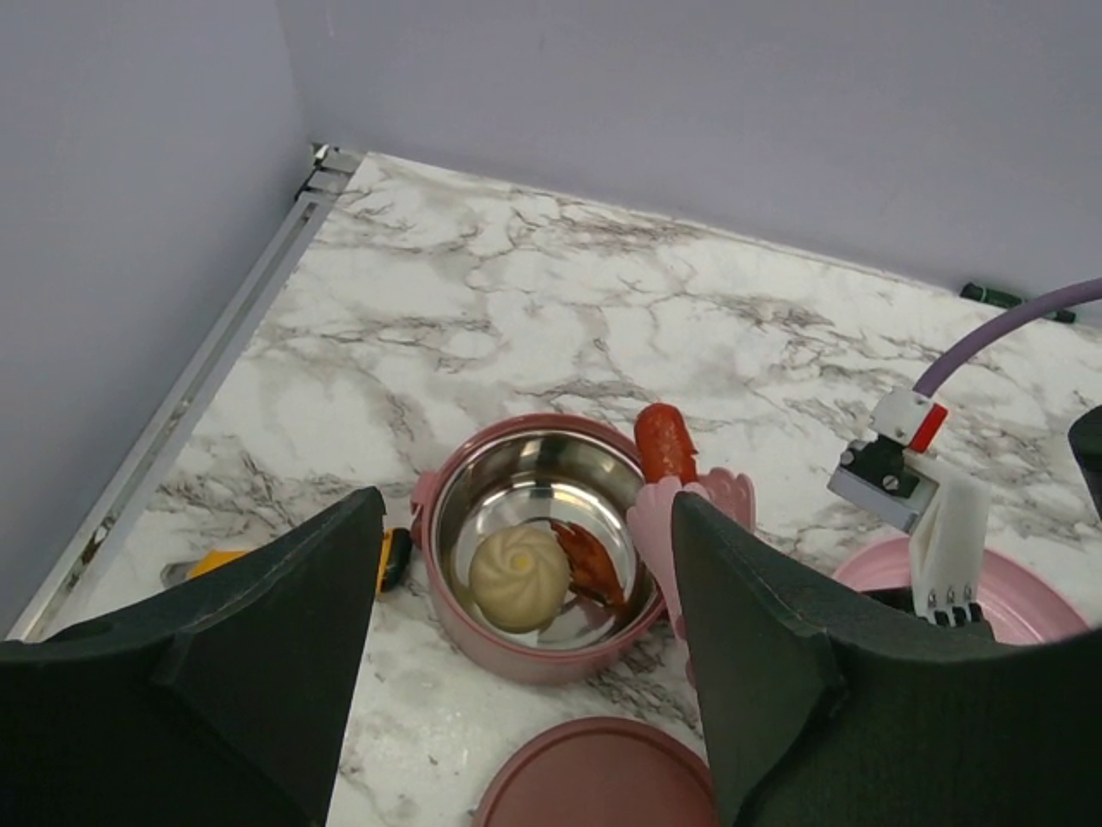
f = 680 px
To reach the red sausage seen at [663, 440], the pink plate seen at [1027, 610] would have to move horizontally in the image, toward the left.
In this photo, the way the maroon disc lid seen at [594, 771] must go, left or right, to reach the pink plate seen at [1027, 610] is right.
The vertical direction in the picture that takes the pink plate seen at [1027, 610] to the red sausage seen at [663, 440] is up.
